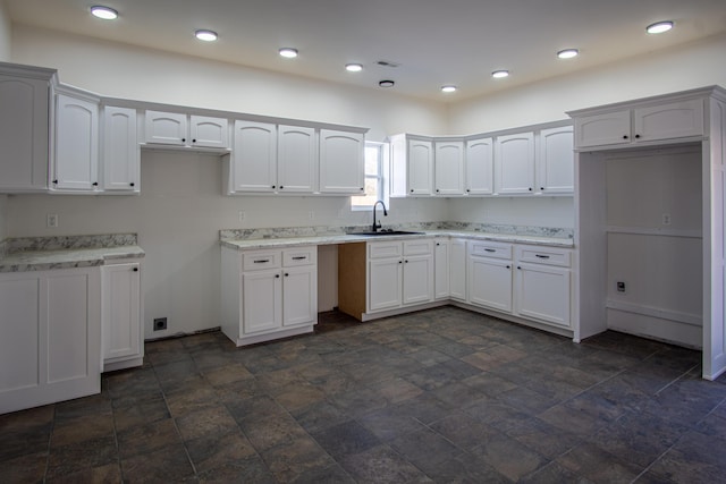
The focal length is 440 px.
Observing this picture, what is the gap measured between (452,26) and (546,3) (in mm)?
717

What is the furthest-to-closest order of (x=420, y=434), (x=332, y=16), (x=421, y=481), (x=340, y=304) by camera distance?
(x=340, y=304)
(x=332, y=16)
(x=420, y=434)
(x=421, y=481)

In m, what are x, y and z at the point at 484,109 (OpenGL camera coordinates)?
(1.57, 1.71, -5.66)

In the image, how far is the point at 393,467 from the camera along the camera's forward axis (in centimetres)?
215

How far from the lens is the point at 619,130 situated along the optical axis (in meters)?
3.67

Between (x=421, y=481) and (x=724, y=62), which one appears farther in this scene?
(x=724, y=62)

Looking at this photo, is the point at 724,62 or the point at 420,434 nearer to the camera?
the point at 420,434

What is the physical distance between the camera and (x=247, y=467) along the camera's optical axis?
2154mm

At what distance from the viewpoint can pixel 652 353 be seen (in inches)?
147

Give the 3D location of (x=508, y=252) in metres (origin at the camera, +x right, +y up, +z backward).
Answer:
(1.52, -0.11, -4.60)

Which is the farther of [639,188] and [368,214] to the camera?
[368,214]

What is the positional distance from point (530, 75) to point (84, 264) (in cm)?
459

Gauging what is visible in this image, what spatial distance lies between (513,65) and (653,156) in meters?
1.59

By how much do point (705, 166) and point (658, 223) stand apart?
1.01m

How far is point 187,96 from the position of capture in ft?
13.6

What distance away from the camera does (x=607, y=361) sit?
357 centimetres

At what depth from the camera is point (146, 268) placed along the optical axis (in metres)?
4.04

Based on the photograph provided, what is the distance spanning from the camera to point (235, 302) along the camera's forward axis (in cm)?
398

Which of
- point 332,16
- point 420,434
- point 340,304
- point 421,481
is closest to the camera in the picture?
point 421,481

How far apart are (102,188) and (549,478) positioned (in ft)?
11.9

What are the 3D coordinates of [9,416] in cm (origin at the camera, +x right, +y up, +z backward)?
(-212, -105, -264)

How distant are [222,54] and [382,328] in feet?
10.1

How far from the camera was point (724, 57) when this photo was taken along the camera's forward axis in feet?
11.9
